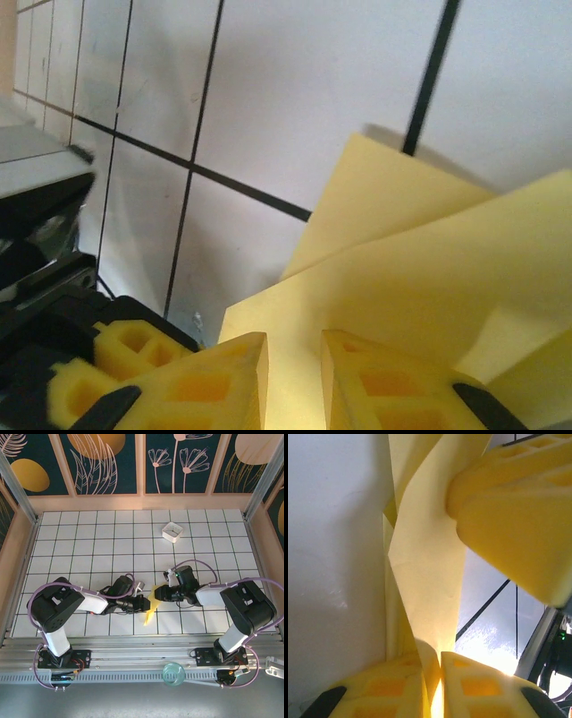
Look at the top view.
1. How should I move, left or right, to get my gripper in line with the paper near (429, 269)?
right
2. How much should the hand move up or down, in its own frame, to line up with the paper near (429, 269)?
Approximately 2.9 cm up.
